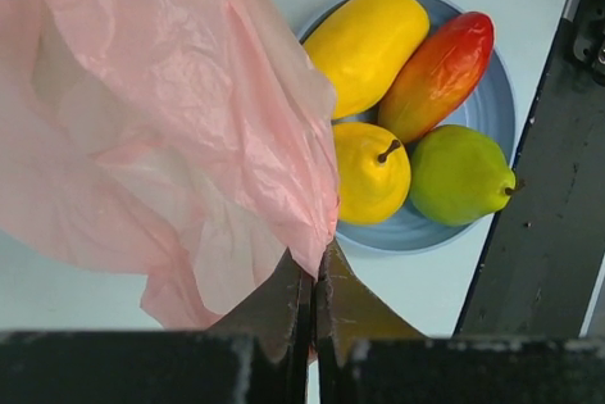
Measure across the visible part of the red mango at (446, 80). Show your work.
True size ≈ 4.9 cm
Edges: (412, 54), (467, 96)
Apparent size = √((467 - 412)² + (96 - 54)²) = 69 px
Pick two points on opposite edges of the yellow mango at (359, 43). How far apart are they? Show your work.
True size ≈ 6.1 cm
Edges: (330, 14), (394, 78)
Apparent size = √((394 - 330)² + (78 - 14)²) = 91 px
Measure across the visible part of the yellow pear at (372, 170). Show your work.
True size ≈ 6.6 cm
Edges: (369, 125), (377, 222)
Apparent size = √((377 - 369)² + (222 - 125)²) = 97 px
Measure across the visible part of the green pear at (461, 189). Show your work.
True size ≈ 7.0 cm
Edges: (458, 226), (467, 127)
Apparent size = √((467 - 458)² + (226 - 127)²) = 99 px
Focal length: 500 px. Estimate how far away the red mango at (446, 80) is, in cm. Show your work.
Distance = focal length × true size / apparent size = 500 × 4.9 / 69 = 35.5 cm
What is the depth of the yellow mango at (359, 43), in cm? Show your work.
Distance = focal length × true size / apparent size = 500 × 6.1 / 91 = 33.5 cm
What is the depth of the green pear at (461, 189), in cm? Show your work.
Distance = focal length × true size / apparent size = 500 × 7.0 / 99 = 35.4 cm
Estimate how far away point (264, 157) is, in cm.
12.6
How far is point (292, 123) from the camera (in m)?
0.131
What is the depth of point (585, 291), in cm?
45.0
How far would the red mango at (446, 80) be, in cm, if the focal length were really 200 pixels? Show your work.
Distance = focal length × true size / apparent size = 200 × 4.9 / 69 = 14.2 cm
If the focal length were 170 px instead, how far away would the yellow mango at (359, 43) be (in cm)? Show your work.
Distance = focal length × true size / apparent size = 170 × 6.1 / 91 = 11.4 cm
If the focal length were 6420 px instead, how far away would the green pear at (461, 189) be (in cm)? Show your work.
Distance = focal length × true size / apparent size = 6420 × 7.0 / 99 = 453.9 cm
